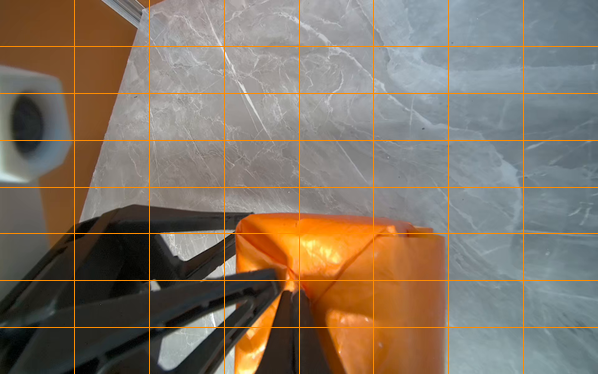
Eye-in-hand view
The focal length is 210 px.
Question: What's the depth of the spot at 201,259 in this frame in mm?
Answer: 145 millimeters.

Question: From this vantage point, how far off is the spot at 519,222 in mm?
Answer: It's roughly 161 millimeters from the lens.

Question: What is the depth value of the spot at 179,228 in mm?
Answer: It's roughly 126 millimeters from the lens.

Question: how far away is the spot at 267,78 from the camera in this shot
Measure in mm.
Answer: About 306 millimeters.

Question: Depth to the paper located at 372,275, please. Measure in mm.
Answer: That's 84 millimeters.

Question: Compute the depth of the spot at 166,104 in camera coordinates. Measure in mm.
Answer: Somewhere near 412 millimeters.

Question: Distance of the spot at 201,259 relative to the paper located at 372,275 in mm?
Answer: Straight line: 114 millimeters.

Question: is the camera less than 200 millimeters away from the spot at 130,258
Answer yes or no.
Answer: Yes

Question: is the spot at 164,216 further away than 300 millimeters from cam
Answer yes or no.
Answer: No

